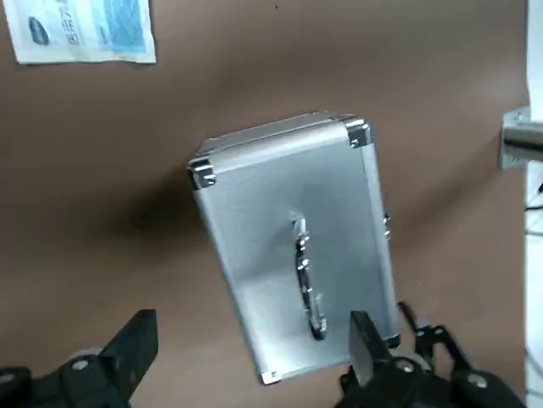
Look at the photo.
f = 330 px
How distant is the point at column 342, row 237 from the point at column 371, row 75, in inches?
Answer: 8.9 in
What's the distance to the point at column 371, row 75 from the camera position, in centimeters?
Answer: 40.4 cm
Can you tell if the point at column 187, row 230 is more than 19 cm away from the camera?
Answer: yes
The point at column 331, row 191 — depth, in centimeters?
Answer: 27.9 cm
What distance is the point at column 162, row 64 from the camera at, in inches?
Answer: 14.7 in
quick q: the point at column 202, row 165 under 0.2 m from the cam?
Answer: no
